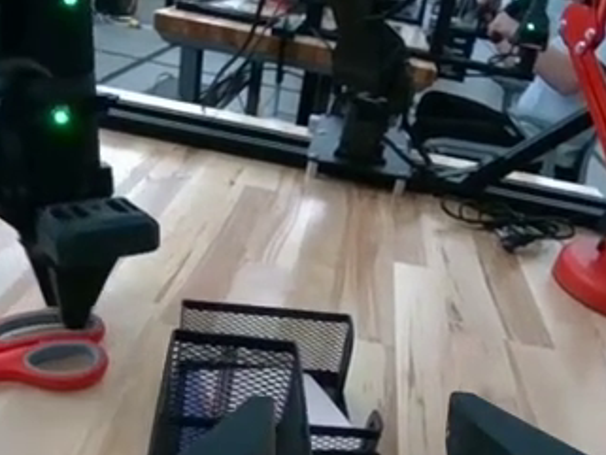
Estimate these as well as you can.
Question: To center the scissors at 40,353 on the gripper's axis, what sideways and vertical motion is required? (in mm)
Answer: Left 175 mm; down 88 mm

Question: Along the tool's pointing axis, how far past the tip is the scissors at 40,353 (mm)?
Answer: About 237 mm

